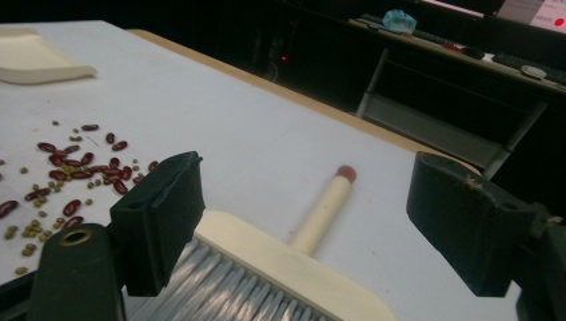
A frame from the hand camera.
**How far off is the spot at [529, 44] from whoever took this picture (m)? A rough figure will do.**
Somewhere near 1.24 m.

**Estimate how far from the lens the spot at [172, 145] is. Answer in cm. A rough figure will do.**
The camera is 31 cm from the spot at [172, 145].

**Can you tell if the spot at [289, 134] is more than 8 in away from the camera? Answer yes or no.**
Yes.

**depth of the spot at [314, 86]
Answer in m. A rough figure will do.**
The depth is 1.90 m.

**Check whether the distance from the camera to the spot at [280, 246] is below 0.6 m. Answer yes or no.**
Yes.

